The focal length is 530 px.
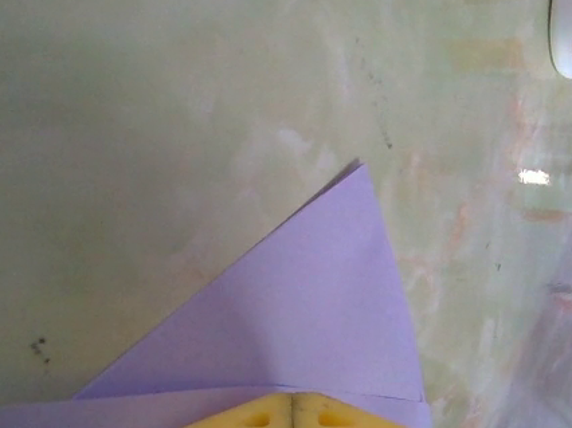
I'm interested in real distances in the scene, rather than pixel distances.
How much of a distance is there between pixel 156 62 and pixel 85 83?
0.011m

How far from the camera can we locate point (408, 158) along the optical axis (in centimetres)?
12.2

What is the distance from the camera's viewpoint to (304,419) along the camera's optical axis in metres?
0.078

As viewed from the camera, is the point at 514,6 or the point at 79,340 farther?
the point at 514,6

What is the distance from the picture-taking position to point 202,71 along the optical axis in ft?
0.242

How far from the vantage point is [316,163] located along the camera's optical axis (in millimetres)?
96

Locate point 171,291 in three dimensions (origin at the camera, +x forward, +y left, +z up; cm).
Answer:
(7.5, 1.6, -1.1)

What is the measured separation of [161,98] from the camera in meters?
0.069

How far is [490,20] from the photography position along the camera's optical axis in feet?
0.479

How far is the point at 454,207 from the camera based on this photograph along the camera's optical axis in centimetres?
14.6

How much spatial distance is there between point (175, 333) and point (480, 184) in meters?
0.113

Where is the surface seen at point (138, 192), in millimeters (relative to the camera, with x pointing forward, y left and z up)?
(69, 19, 3)

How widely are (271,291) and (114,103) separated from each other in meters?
0.041

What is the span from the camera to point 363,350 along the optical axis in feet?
0.371

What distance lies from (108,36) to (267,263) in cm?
4.3

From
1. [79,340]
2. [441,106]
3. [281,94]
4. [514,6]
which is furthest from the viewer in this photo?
[514,6]

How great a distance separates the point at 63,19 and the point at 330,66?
5.0 cm

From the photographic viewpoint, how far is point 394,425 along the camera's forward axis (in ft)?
0.253

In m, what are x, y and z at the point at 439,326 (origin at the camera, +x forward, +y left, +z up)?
(0.151, -0.044, -0.033)

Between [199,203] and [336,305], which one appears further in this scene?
[336,305]

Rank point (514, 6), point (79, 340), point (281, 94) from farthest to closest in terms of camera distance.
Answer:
point (514, 6)
point (281, 94)
point (79, 340)

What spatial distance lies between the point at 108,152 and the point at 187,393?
0.037m

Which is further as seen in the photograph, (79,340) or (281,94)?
(281,94)
